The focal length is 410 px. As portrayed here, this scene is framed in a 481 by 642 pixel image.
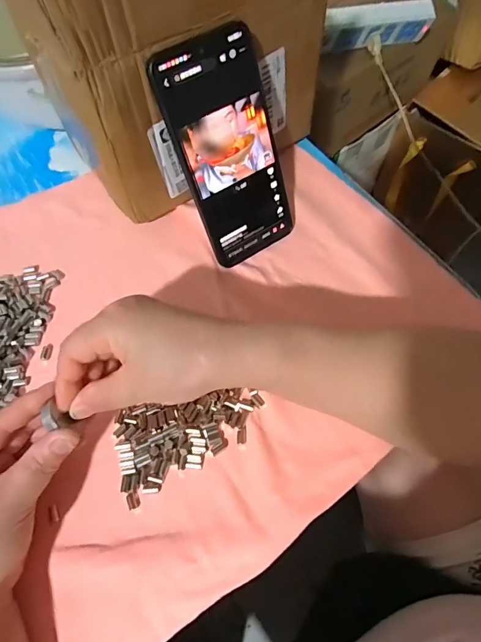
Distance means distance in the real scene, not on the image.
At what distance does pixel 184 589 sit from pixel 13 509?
0.113 meters

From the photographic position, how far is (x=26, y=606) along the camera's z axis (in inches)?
9.97

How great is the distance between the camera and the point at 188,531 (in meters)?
0.269

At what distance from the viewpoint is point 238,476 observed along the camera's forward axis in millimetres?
286

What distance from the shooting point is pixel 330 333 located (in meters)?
0.241

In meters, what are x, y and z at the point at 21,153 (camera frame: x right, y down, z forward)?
(-0.233, -0.178, 0.435)

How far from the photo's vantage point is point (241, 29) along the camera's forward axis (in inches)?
10.70

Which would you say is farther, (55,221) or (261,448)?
(55,221)

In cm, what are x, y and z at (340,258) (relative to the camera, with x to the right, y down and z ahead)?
(8.8, -5.5, 35.9)

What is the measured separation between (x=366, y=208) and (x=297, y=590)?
2.164 ft

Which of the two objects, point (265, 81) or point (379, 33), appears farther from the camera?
point (379, 33)

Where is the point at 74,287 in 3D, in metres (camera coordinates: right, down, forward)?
(-0.146, -0.030, 0.362)

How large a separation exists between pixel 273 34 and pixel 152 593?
0.394m

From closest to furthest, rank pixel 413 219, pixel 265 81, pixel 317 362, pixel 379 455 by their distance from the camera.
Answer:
pixel 317 362, pixel 379 455, pixel 265 81, pixel 413 219

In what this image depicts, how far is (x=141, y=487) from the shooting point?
285 millimetres

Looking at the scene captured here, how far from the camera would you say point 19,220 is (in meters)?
0.398

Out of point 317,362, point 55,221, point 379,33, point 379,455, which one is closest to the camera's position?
point 317,362

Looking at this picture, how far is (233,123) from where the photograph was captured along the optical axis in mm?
298

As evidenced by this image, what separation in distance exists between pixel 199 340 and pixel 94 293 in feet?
0.571

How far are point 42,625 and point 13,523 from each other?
8.1 centimetres

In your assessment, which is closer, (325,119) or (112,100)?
(112,100)

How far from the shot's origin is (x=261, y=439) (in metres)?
0.298

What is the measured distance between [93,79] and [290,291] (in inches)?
7.97
